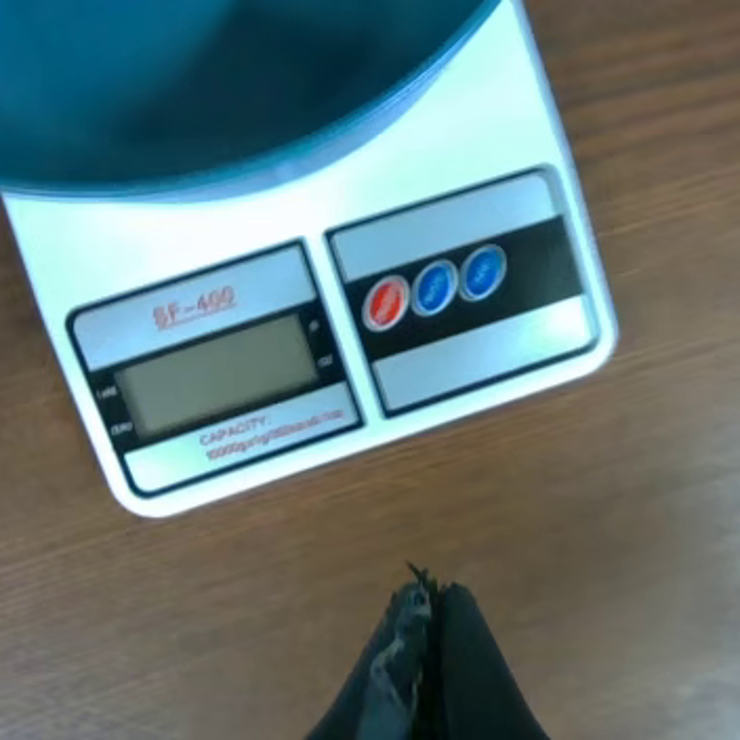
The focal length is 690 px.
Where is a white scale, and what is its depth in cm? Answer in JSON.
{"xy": [299, 318], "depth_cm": 19.2}
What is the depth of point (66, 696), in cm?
20.4
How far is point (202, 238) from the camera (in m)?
0.187
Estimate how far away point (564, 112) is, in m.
0.219
